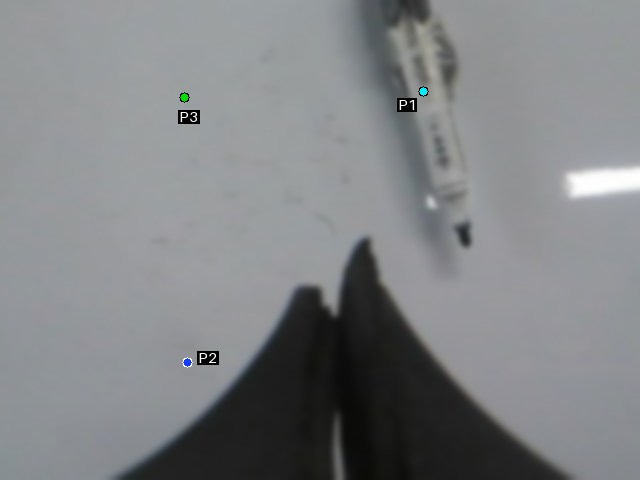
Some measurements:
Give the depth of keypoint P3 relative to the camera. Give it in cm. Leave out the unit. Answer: 33.6
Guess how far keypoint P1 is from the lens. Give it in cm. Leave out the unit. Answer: 30.1
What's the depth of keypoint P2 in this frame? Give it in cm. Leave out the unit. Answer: 33.3
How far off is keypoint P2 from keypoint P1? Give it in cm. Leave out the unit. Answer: 15.7
